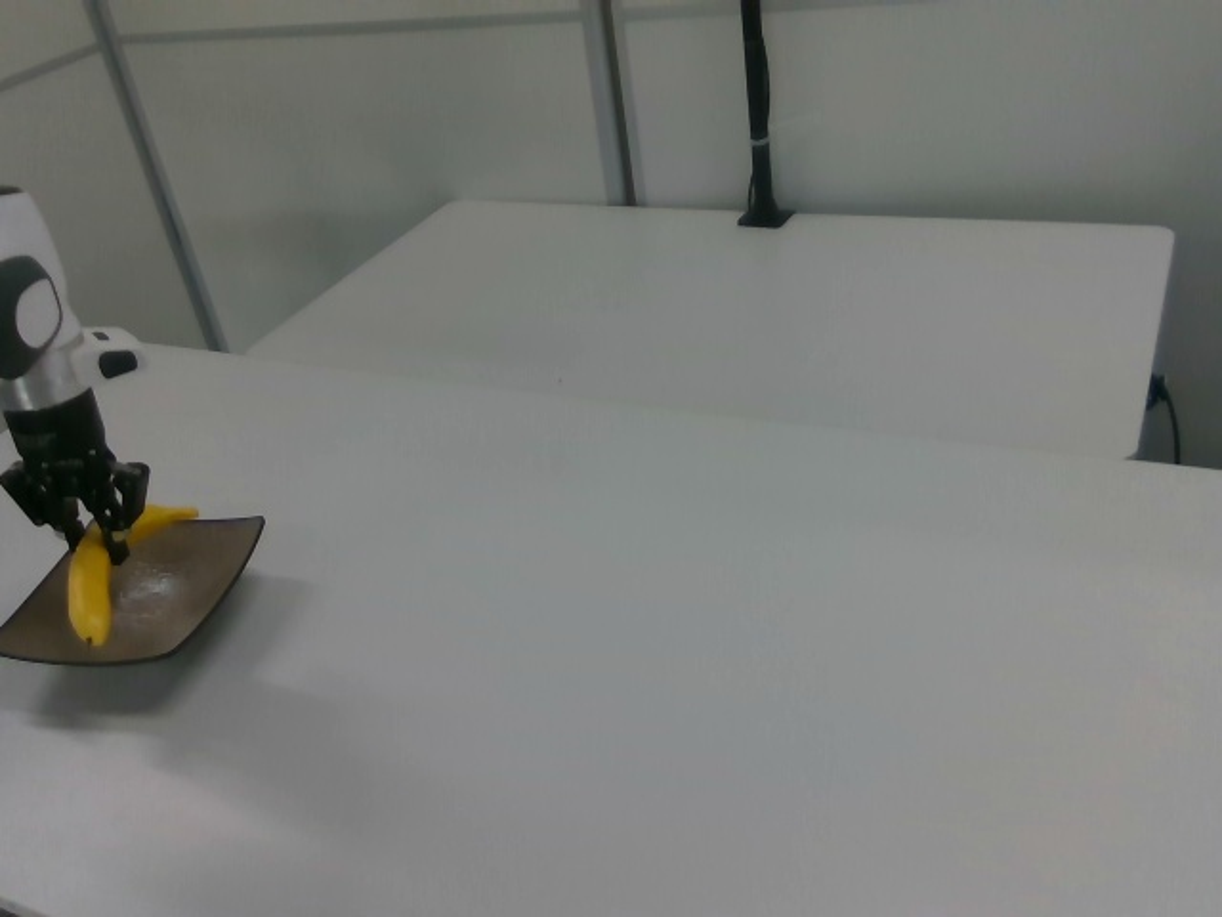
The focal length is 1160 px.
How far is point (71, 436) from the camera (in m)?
1.017
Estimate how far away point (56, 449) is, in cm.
101.5
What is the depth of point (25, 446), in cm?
101.3
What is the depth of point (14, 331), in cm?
87.6
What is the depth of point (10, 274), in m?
0.886
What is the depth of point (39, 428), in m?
1.002
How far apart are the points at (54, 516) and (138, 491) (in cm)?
8.7
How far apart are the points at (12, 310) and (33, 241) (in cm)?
9.5
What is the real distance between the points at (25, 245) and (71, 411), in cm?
15.3
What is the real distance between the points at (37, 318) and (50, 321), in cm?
1.9
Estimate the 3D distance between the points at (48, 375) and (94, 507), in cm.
14.2
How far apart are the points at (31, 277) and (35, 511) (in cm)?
27.3
